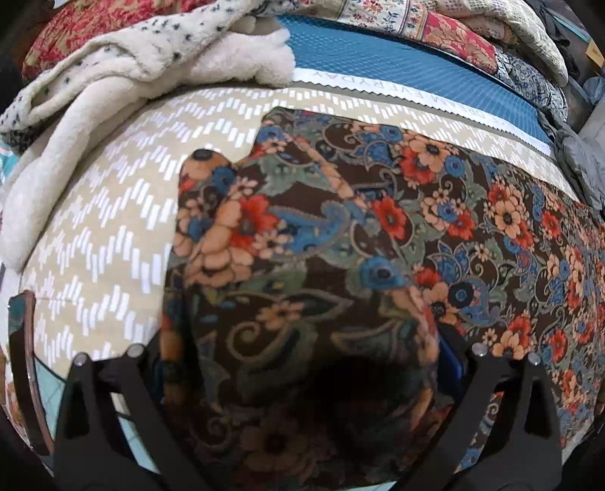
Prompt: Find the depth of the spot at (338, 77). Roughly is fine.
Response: 0.21 metres

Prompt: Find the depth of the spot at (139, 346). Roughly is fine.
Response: 0.07 metres

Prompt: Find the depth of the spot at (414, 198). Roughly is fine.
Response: 0.13 metres

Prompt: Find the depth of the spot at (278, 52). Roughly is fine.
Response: 0.17 metres

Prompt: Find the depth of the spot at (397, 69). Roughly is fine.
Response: 0.25 metres

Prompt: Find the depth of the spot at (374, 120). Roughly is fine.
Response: 0.17 metres

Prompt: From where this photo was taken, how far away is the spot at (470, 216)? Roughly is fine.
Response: 0.12 metres

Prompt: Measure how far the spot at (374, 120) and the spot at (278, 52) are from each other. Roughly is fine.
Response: 0.12 metres

